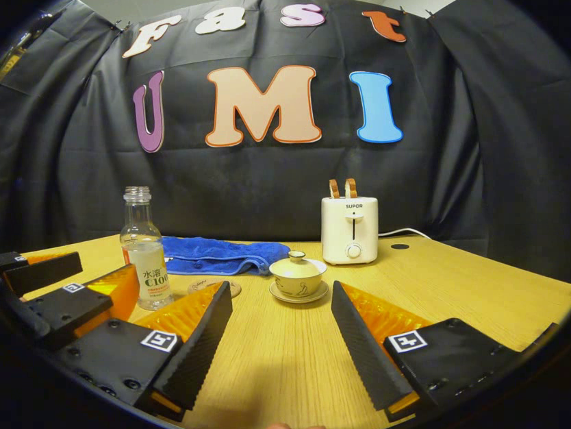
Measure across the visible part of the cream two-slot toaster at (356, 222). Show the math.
Actual span: about 13.0 cm
Edge pixels: (321, 222), (378, 222)
Span in the image = 378 - 321 = 57 px
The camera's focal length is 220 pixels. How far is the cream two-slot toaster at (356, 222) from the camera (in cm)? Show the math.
Depth = focal length * actual span / span in the image = 220 * 13.0 / 57 = 50.2 cm
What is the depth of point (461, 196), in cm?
61.1
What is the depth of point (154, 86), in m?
0.55
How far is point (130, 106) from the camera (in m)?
0.67
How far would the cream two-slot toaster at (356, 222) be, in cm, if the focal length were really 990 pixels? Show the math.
Depth = focal length * actual span / span in the image = 990 * 13.0 / 57 = 225.8 cm
